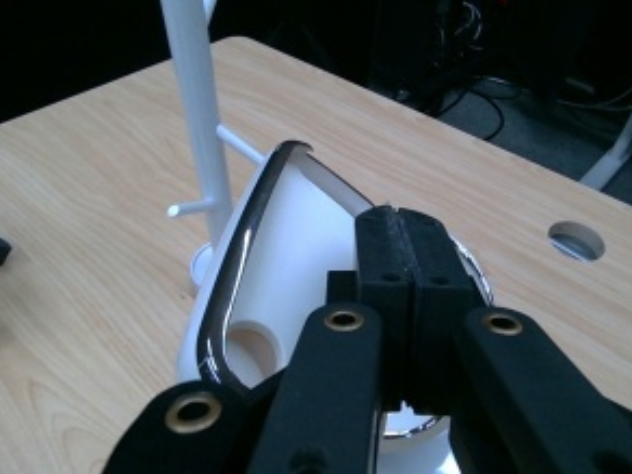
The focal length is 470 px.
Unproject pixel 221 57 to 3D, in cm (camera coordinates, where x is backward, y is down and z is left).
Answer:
(-64.5, -24.3, 12.6)

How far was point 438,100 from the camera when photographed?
173.1 cm

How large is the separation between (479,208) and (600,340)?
0.156 metres

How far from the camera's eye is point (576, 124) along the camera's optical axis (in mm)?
1697

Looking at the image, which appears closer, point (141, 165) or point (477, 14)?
point (141, 165)

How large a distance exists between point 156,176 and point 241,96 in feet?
0.549

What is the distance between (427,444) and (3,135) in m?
0.516

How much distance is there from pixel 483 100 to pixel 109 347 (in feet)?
5.887

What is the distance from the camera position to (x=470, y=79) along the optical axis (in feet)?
5.948

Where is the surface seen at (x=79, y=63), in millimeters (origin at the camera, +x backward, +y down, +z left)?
(-962, -342, 465)

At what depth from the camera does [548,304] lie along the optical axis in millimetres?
357

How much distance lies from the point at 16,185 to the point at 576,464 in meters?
0.521

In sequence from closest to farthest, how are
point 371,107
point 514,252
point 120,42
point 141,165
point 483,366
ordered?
point 483,366, point 514,252, point 141,165, point 371,107, point 120,42

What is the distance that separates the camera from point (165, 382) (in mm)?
319

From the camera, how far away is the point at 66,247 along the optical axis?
0.405 meters

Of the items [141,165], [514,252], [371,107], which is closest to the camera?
[514,252]

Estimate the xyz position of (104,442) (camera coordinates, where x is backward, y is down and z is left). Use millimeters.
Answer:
(-294, 123, 125)

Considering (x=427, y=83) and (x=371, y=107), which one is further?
(x=427, y=83)

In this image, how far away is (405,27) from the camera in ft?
5.042

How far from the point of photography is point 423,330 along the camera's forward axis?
0.262 ft

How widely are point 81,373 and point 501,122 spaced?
5.592 ft

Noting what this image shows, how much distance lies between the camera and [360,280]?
0.082 metres

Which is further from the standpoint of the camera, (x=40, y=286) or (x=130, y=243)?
(x=130, y=243)
